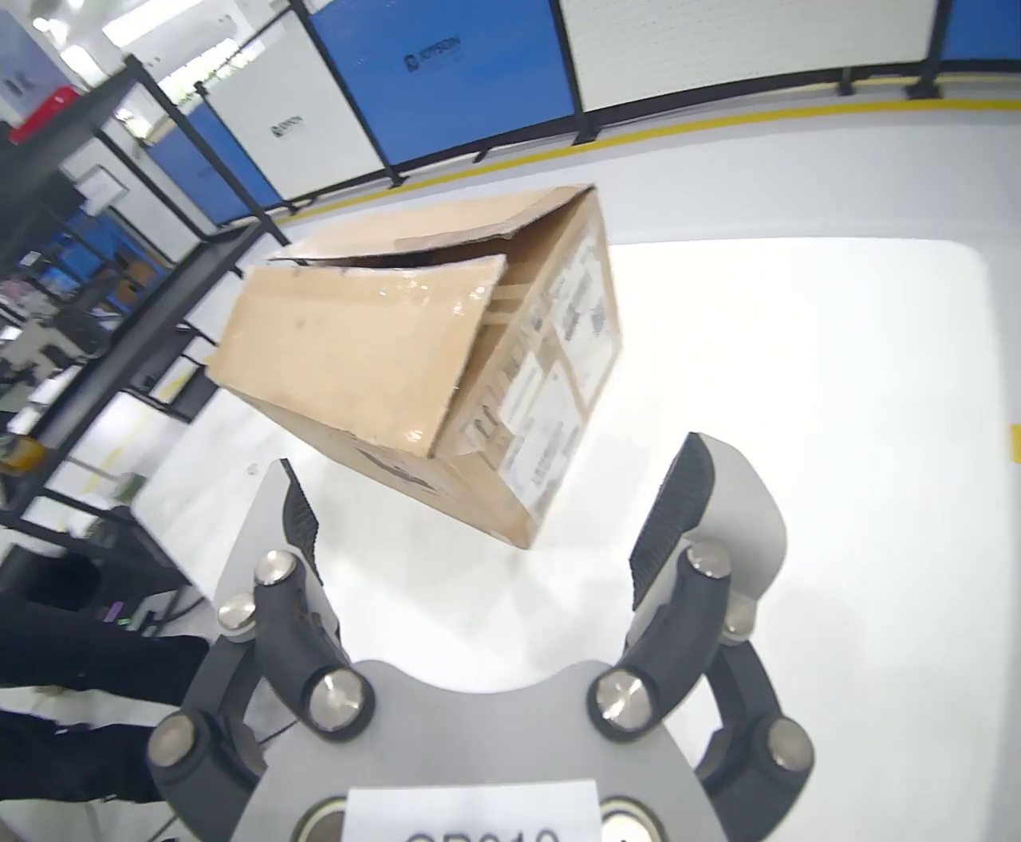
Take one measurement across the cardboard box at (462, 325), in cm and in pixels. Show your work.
True span ~ 32.7 cm
Endpoints: (287, 248), (601, 387)
Apparent span = sqrt((601 - 287)**2 + (387 - 248)**2) = 343 px
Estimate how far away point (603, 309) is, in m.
0.34
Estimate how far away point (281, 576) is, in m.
0.07
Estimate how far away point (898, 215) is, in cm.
109.5
